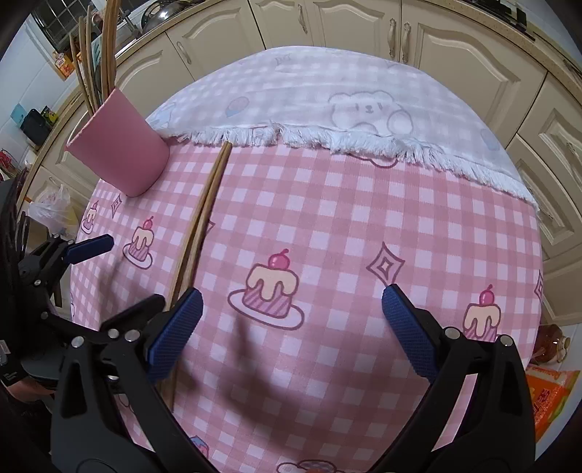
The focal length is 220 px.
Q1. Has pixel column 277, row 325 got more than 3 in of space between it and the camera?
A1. yes

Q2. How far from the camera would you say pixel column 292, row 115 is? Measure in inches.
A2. Approximately 7.8 in.

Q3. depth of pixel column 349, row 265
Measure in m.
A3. Approximately 0.141 m.

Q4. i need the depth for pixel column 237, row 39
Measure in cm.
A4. 83.1 cm.

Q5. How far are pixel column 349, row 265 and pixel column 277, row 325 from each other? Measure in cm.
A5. I'd say 6.1 cm.

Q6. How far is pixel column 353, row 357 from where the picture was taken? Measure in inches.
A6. Maybe 4.6 in.

